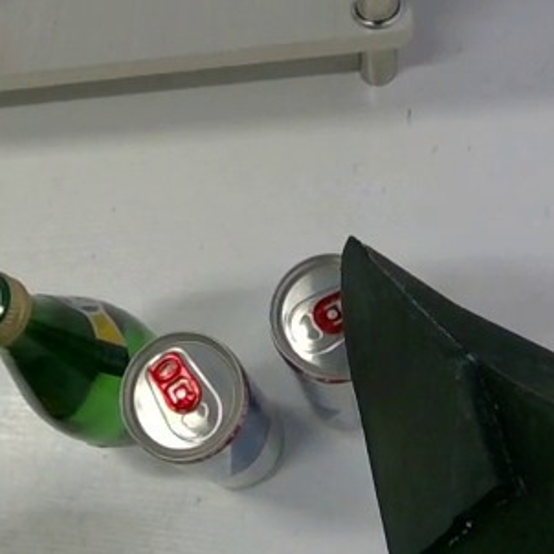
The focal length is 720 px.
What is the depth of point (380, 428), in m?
0.12
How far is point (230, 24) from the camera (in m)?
0.46
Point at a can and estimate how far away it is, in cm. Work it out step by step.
Position in the image: (197, 413)
Edges: (182, 463), (230, 351)
Size in pixels = √((230 − 182)² + (463 − 351)²) = 122 px
True size ≈ 4.7 cm
Distance = focal length × true size / size in pixels = 720 × 4.7 / 122 = 27.7 cm
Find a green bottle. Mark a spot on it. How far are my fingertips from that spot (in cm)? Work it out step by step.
Where the fingertips would meet: at (163, 262), depth ≈ 14.9 cm
Green bottle: at (66, 349), depth ≈ 31.0 cm
Ahead = object depth − fingertip depth = 31.0 − 14.9 = 16.1 cm
Right of the fingertips ≈ -4.7 cm
Down from the fingertips ≈ 5.8 cm
Straight-line distance = √(ahead² + right² + down²) = √(16.1² + (-4.7)² + 5.8²) = 17.7 cm
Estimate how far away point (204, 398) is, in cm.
28.8
